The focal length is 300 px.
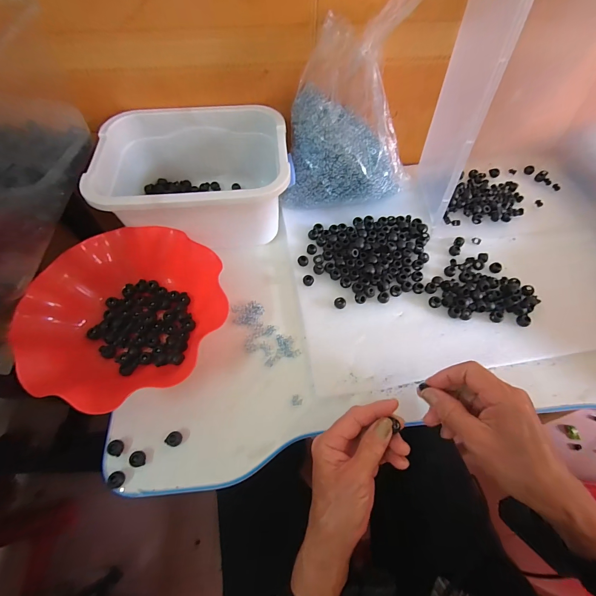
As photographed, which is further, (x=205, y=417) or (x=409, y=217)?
(x=409, y=217)

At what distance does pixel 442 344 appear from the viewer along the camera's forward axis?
1.271 feet

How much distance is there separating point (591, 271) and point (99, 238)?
0.667 meters

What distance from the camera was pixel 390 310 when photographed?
15.97 inches

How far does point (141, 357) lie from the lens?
14.61 inches

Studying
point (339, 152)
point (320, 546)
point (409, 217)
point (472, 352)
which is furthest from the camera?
point (409, 217)

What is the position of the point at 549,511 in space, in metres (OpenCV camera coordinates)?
(0.192, 0.163, 0.231)

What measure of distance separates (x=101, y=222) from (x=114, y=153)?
16.6 cm

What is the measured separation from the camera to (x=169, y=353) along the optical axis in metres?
0.369

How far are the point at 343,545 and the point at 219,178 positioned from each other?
1.737 feet

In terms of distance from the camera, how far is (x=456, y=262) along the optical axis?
0.444m

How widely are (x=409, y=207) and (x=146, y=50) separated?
0.422 metres

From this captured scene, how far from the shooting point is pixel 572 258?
438mm

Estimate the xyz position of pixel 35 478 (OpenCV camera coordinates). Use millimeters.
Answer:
(-778, 534, 898)

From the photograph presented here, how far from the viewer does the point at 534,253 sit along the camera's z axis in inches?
17.60

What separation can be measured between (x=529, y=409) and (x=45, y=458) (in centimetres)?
125.5

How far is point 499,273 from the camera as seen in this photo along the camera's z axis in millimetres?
436

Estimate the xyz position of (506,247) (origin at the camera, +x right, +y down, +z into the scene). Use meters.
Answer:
(0.316, -0.077, 0.460)

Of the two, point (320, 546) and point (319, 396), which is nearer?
point (320, 546)

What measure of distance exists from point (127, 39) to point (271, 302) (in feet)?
1.211

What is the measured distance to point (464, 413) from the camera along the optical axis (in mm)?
277

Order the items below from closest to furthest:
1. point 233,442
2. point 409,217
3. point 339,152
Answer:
point 233,442 < point 339,152 < point 409,217
